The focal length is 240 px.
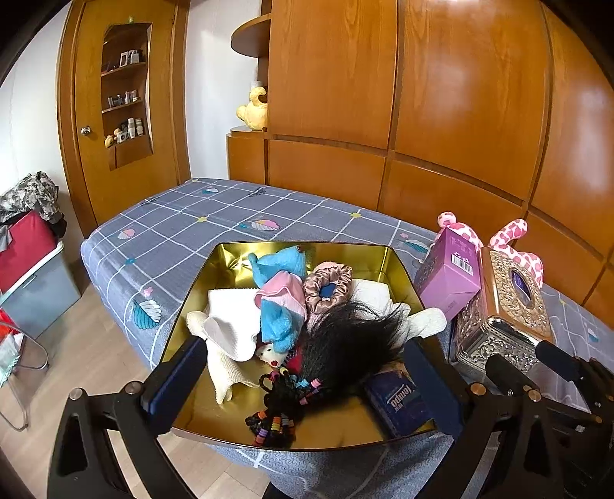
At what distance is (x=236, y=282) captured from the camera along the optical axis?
0.36 metres

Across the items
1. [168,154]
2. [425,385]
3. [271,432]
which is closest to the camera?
[425,385]

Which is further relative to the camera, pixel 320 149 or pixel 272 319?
pixel 320 149

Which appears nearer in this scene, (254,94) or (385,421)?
(385,421)

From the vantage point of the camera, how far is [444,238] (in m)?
0.29

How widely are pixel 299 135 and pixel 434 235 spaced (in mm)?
464

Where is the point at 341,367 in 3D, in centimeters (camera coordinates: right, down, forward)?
(3.1, 8.5, 18.8)

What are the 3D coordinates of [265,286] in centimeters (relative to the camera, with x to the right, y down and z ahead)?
(-4.1, 1.9, 24.0)

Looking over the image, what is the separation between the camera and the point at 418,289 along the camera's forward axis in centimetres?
29.4

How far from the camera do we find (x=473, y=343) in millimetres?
199

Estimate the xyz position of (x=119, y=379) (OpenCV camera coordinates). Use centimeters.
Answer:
(-73.2, 43.8, 63.3)

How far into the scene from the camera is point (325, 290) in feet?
0.92

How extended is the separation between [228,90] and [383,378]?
5.490 feet

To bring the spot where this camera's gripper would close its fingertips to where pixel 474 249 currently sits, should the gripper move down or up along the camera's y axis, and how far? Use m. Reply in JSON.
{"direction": "up", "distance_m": 0.062}

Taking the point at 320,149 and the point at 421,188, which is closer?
the point at 421,188

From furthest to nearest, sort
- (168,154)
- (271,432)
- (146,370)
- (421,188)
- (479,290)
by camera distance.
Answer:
(168,154) → (146,370) → (421,188) → (479,290) → (271,432)

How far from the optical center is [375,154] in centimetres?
53.6

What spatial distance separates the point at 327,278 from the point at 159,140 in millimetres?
1883

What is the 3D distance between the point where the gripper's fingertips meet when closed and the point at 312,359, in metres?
0.08

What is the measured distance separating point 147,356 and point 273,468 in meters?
0.23

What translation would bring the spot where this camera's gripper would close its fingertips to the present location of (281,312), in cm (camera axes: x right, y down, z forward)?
(-2.2, 0.6, 8.1)

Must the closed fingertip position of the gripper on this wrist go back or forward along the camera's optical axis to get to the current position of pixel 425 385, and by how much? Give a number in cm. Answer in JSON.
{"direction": "back", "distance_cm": 5.0}

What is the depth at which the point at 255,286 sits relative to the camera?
0.35 metres

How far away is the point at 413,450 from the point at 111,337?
3.844 ft

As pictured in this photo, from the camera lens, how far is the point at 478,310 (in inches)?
8.18

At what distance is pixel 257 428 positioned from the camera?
0.17 metres

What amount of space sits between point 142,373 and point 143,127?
2.50 meters
